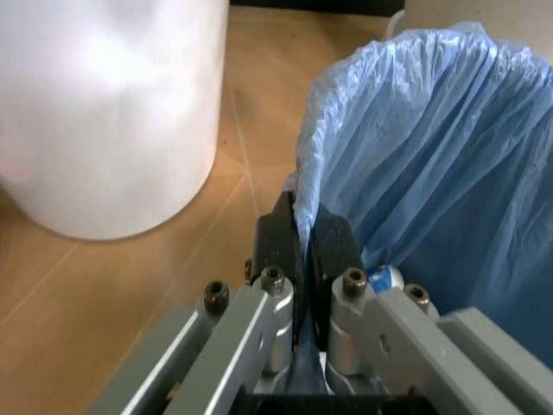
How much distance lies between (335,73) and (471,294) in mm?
193

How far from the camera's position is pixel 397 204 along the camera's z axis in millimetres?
222

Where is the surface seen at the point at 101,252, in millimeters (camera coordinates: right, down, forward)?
(-258, 49, 410)

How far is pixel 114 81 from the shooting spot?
0.26m

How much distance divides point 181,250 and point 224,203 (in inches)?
3.85

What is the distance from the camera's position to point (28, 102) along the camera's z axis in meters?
0.26

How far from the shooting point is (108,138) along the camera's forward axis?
301 mm

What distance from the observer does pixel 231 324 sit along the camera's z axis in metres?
0.07

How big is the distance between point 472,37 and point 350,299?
0.15 m

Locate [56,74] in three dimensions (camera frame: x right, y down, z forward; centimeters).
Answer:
(-19.3, -8.9, 24.3)

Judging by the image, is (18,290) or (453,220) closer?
(453,220)

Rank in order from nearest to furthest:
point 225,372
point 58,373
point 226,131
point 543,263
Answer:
1. point 225,372
2. point 543,263
3. point 58,373
4. point 226,131

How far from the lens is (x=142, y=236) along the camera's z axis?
0.43m

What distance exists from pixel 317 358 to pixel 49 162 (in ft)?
1.13

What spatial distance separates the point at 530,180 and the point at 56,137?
1.348ft

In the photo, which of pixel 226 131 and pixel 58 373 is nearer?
pixel 58 373

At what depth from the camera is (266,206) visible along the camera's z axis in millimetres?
513

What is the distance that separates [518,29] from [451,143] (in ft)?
1.37

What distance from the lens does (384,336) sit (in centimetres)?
7.5

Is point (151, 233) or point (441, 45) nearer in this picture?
point (441, 45)

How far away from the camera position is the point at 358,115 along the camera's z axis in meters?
0.15

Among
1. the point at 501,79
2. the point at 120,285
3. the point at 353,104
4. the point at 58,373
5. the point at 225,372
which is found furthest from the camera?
the point at 120,285

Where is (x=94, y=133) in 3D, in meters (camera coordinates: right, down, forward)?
(-0.190, -0.059, 0.290)
